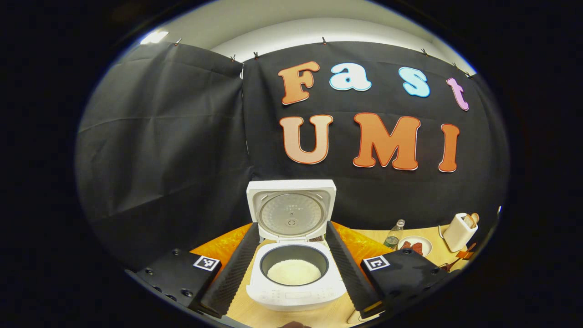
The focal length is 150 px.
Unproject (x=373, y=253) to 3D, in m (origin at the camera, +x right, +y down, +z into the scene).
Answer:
(0.060, 0.073, 0.077)

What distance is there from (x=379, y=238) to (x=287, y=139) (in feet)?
2.832

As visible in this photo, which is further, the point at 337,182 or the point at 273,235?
the point at 337,182

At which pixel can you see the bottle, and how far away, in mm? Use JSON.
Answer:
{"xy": [394, 233], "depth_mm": 390}

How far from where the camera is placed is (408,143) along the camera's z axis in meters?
0.576

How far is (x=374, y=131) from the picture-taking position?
0.653 meters

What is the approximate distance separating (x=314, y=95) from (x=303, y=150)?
0.392 meters

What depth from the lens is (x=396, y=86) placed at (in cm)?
54.0

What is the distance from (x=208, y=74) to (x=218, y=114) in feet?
1.196

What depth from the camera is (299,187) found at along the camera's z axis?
35.2 centimetres

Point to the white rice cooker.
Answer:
(296, 291)

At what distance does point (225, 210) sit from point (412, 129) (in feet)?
4.036

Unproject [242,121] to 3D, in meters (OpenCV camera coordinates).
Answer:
(-0.388, -0.394, 1.027)

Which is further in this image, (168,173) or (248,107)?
(248,107)

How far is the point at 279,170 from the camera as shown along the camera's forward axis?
1.001 m

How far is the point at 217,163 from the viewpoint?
80.0 cm

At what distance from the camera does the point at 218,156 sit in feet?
2.669

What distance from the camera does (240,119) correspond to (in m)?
1.008

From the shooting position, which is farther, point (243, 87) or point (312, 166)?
point (243, 87)
